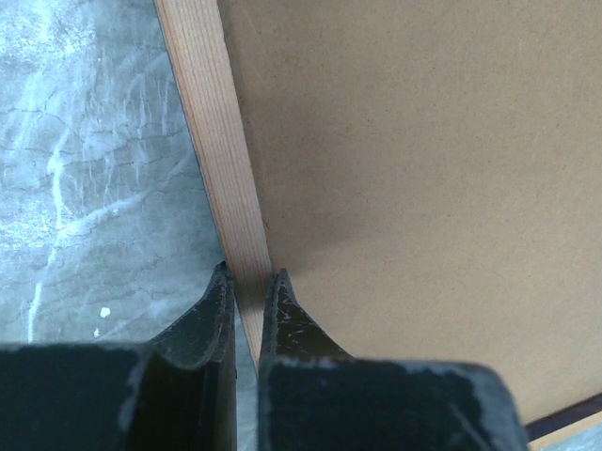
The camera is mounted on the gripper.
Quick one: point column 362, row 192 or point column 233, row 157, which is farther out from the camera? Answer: Point column 362, row 192.
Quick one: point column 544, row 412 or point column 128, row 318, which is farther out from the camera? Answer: Point column 544, row 412.
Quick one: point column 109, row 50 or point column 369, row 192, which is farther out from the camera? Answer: Point column 369, row 192.
